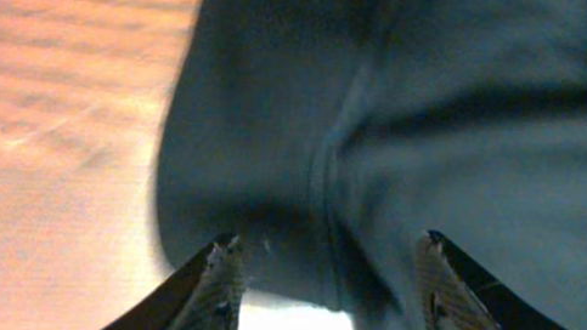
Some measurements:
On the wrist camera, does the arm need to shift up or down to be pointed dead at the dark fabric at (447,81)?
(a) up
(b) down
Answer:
a
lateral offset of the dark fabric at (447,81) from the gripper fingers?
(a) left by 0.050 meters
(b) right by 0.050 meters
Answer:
b
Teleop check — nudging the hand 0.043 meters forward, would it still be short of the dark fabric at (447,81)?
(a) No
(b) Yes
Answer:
b
